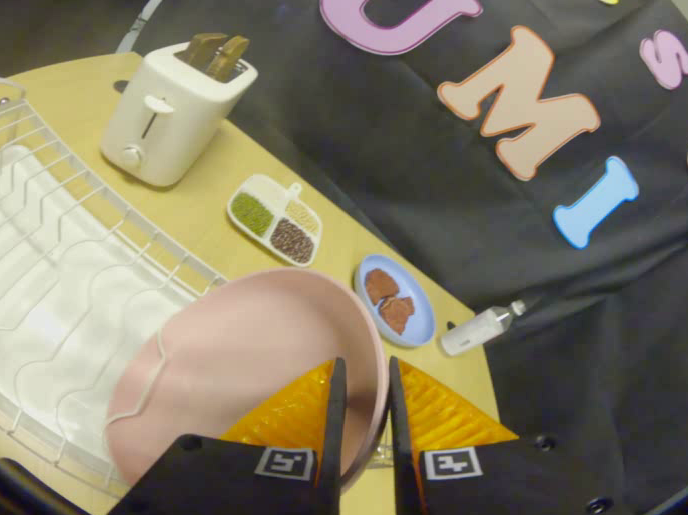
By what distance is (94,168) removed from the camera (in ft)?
1.118

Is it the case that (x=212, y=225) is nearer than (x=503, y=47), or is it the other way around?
(x=212, y=225)

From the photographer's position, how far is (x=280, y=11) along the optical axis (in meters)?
0.536

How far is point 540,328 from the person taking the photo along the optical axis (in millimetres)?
989

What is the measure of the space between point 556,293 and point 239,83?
107.0cm

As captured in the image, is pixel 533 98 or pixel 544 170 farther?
pixel 544 170

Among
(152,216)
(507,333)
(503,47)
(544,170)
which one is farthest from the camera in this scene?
(507,333)

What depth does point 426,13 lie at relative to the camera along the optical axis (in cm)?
51.4

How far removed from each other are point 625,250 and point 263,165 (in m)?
1.090

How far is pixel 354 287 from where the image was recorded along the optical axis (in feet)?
1.867

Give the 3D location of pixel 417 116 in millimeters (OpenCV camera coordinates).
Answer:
(163, -369, 671)

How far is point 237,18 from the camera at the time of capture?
0.547 m

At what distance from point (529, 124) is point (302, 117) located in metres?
0.552

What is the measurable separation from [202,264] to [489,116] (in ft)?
2.288

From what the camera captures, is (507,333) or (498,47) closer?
(498,47)

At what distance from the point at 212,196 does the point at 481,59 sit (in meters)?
0.657

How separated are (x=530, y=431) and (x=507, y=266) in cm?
67.7

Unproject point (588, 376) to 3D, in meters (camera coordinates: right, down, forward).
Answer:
(0.806, 0.486, 0.811)

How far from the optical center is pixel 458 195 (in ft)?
2.541

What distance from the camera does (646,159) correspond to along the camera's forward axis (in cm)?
60.9

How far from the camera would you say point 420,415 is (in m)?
0.090

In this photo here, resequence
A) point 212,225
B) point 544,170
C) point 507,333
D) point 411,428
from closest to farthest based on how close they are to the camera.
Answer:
point 411,428
point 212,225
point 544,170
point 507,333

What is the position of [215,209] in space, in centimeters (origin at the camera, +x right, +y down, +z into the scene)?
(-19.5, -8.0, 46.7)
